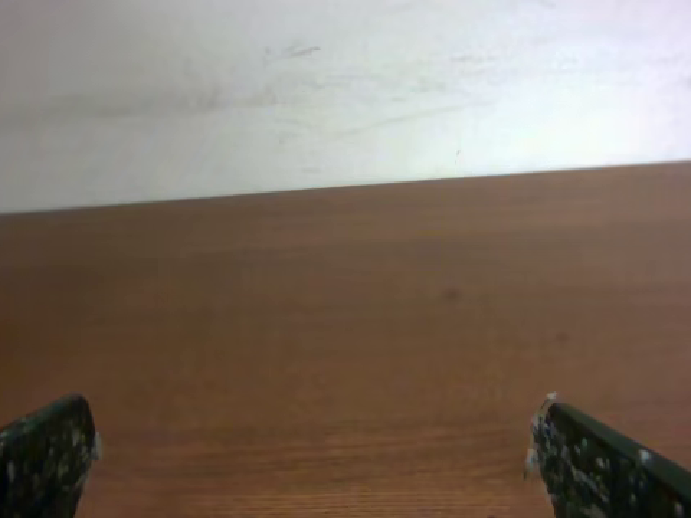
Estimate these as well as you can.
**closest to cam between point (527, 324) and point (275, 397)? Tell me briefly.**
Point (275, 397) is closest.

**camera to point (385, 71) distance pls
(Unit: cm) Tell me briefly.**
That's 54.7cm.

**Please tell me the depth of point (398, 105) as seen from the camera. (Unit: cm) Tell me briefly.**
It's 56.8cm away.

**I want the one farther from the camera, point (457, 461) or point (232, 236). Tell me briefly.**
Point (232, 236), it's more distant.

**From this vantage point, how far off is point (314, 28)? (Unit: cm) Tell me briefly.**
The camera is 52.3cm from point (314, 28).

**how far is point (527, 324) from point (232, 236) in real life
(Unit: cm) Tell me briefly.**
The distance is about 31.9cm.

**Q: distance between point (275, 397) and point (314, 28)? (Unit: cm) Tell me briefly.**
approx 41.0cm

